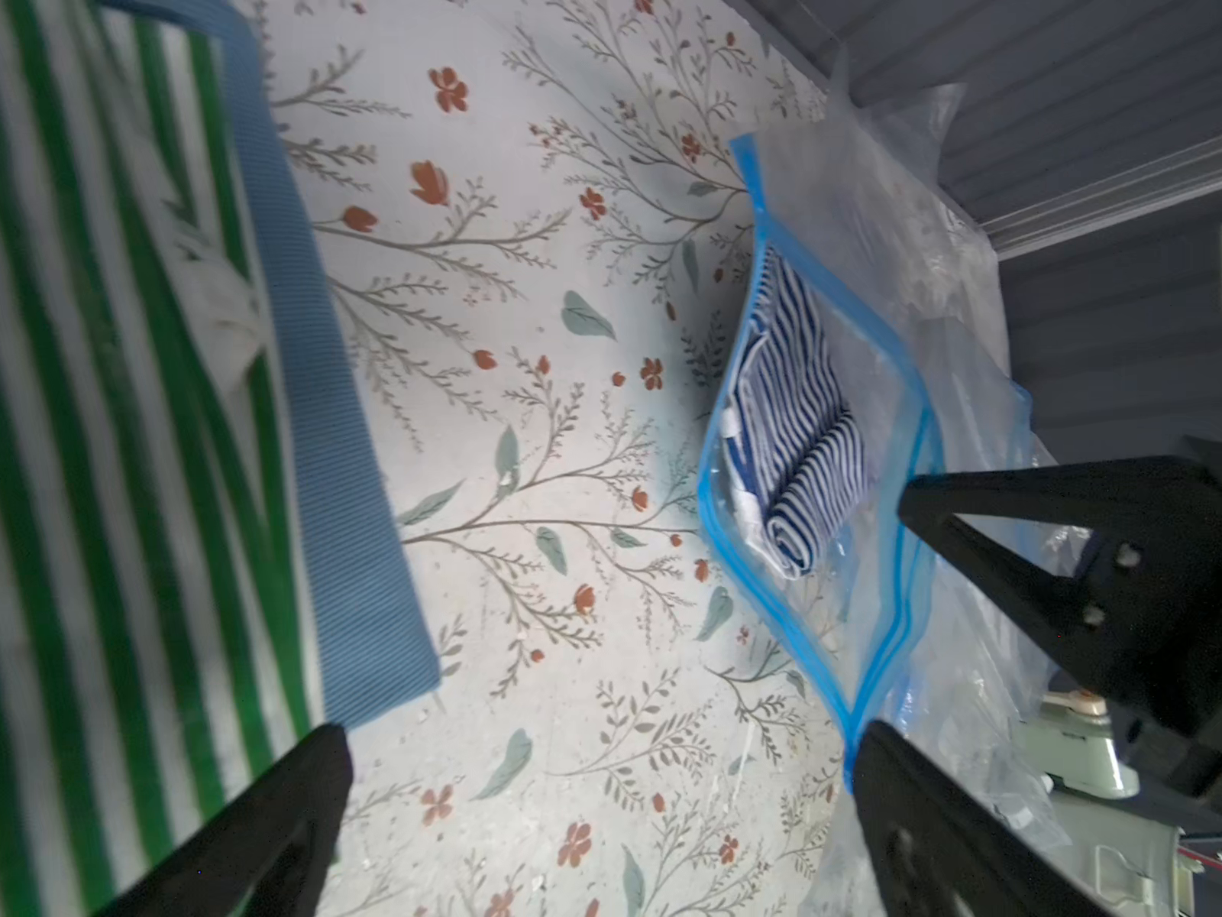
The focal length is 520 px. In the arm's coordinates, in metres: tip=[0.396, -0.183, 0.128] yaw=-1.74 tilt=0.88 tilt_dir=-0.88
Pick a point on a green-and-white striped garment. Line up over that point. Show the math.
Green-and-white striped garment: pixel (92, 679)
Where the gripper would land: (435, 670)
Gap right in the image ≈ -0.075 m
Gap up in the image ≈ 0.013 m
Image right, in the arm's axes = (cos(yaw), sin(yaw)) = (cos(-1.74), sin(-1.74)) = (-0.168, -0.986)
Image up, in the arm's axes = (-sin(yaw), cos(yaw)) = (0.986, -0.168)
Move = gap right × image right + gap up × image up = -0.075 × (-0.168, -0.986) + 0.013 × (0.986, -0.168) = (0.025, 0.072) m
Goal = tip + move = (0.396, -0.183) + (0.025, 0.072) = (0.421, -0.111) m
Length of the move = √(0.025² + 0.072²) = 0.076 m
Lined up before moving (within 0.02 m)? 0.076 ≥ 0.02, so no
